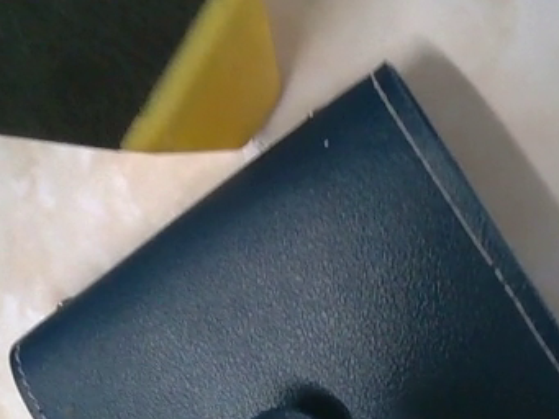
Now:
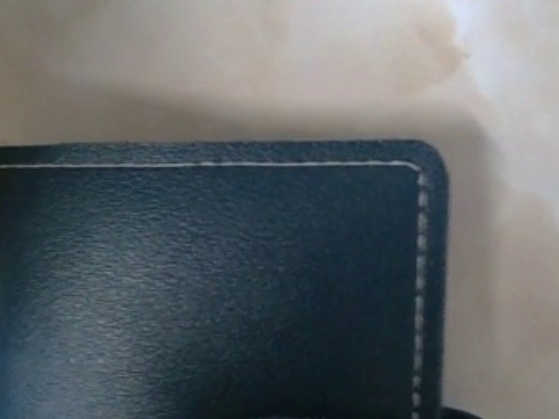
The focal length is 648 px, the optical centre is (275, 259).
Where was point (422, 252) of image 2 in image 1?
moved
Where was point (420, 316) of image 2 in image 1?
moved
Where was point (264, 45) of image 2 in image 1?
[493, 45]
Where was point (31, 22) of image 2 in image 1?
[279, 34]
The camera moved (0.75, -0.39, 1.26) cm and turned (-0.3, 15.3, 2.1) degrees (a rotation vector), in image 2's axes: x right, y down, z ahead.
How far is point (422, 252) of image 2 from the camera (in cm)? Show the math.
In image 1: it moved, so can't triangulate
Depth ≈ 9.1 cm
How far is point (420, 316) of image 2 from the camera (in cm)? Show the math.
In image 1: it moved, so can't triangulate
Depth ≈ 9.2 cm
